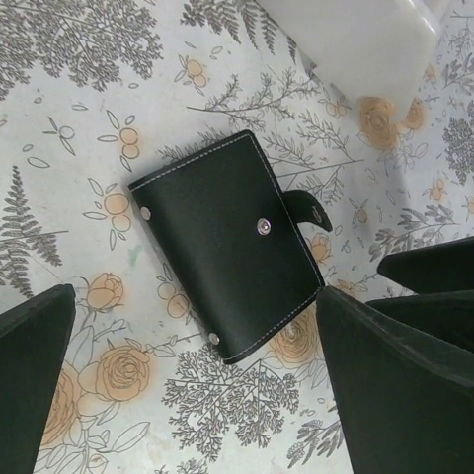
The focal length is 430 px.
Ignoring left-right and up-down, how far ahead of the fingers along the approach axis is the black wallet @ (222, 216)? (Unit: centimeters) 6.9
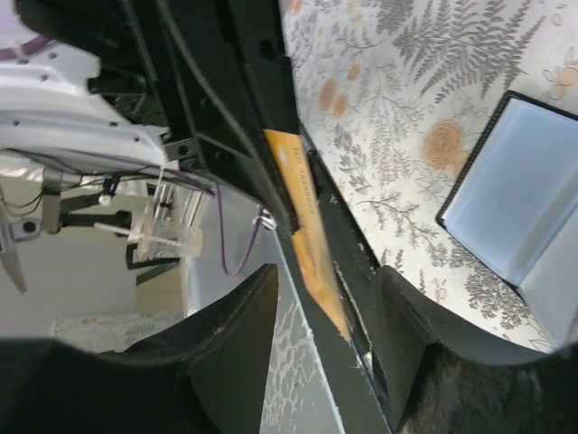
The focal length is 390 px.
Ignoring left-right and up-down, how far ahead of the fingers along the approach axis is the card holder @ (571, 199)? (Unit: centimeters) 6.2
